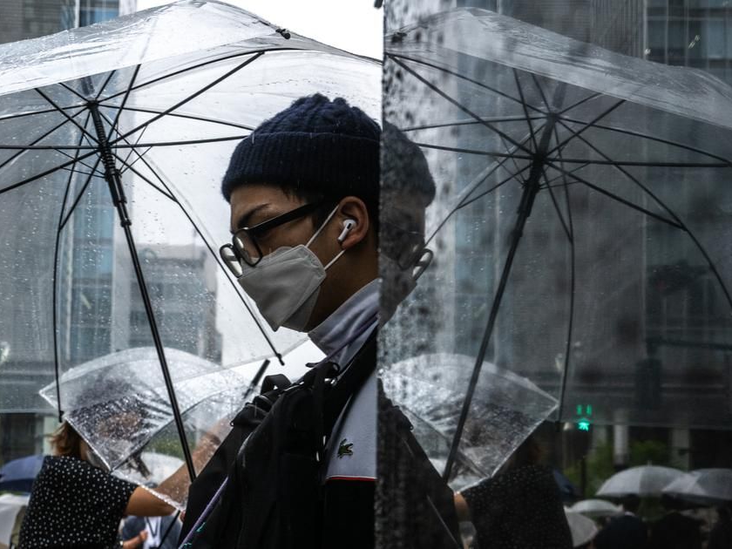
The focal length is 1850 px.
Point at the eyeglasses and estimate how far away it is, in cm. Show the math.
Position in the image: (251, 234)
Opposite edges: (224, 261), (324, 200)
Size in pixels = sqrt((324 - 224)^2 + (261 - 200)^2) = 117 px
Real size: about 11.4 cm
Depth = focal length * real size / size in pixels = 1850 * 11.4 / 117 = 180.3 cm
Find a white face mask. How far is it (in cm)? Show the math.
Position in the image: (288, 283)
Opposite edges: (263, 319), (337, 206)
Size in pixels = sqrt((337 - 263)^2 + (319 - 206)^2) = 135 px
Real size: about 12.7 cm
Depth = focal length * real size / size in pixels = 1850 * 12.7 / 135 = 174.0 cm
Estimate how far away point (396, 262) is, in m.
1.136
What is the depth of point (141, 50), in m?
2.390
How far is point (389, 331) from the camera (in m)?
1.136
